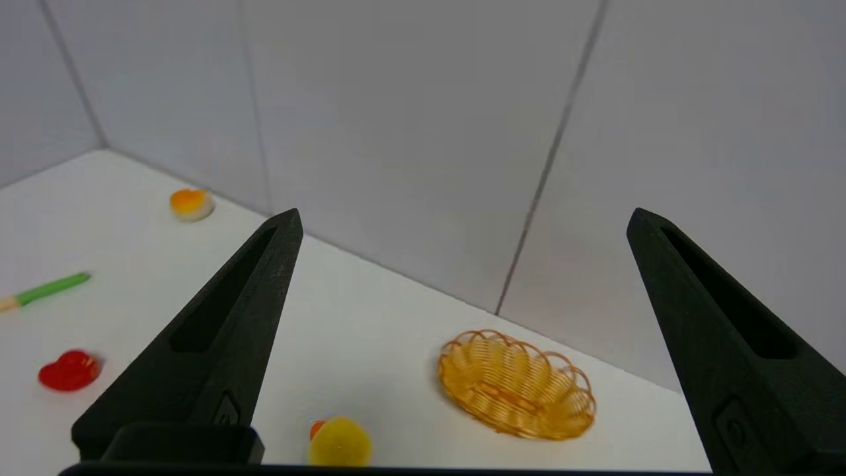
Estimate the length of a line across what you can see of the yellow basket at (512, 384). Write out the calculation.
Physical size ≈ 18.1 cm
Edges: (438, 360), (594, 416)
Size in the image = √((594 - 438)² + (416 - 360)²) = 166 px
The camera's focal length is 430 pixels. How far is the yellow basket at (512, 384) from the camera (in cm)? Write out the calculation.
Depth = focal length · physical size / size in the image = 430 · 18.1 / 166 = 46.9 cm
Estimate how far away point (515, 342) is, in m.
0.535
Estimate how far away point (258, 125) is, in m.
0.618
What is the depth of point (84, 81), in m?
0.746
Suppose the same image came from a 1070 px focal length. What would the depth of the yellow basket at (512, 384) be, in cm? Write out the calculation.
Depth = focal length · physical size / size in the image = 1070 · 18.1 / 166 = 116.7 cm
